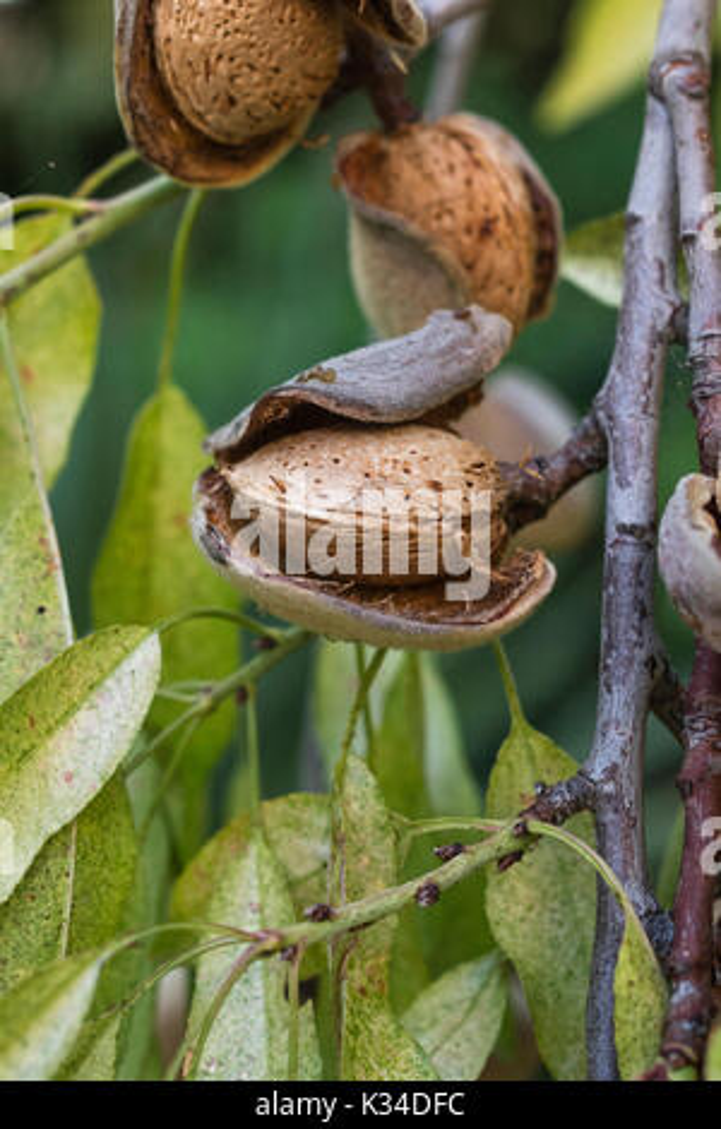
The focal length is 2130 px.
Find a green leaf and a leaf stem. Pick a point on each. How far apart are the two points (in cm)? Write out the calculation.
Green leaf: pixel (171, 580), depth ≈ 28.9 cm
Leaf stem: pixel (179, 284), depth ≈ 29.4 cm
Difference across the image ≈ 4.1 cm
Depth difference = 29.4 − 28.9 = 0.5 cm
Distance = √(difference across the image² + depth difference²) = √(4.1² + 0.5²) = 4.1 cm
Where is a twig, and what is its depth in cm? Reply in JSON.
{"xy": [630, 560], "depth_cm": 23.2}
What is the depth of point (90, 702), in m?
0.233
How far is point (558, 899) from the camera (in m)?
0.236
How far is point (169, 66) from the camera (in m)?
0.246
